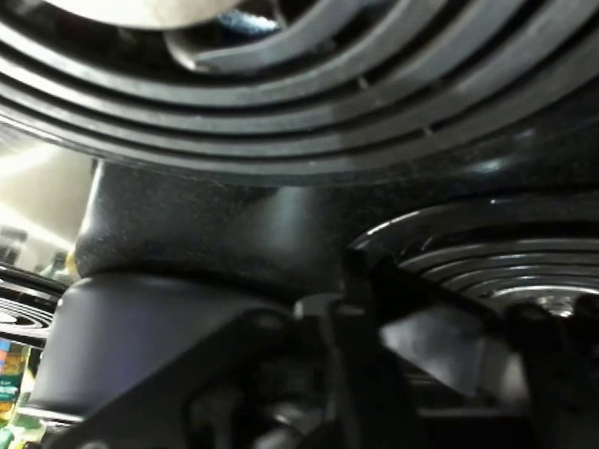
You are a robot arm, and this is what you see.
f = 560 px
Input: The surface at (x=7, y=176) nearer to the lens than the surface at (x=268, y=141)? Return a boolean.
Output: false
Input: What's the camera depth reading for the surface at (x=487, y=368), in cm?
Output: 10.2 cm
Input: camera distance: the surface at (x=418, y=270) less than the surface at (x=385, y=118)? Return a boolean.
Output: false
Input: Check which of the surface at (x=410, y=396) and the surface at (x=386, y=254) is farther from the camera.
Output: the surface at (x=386, y=254)
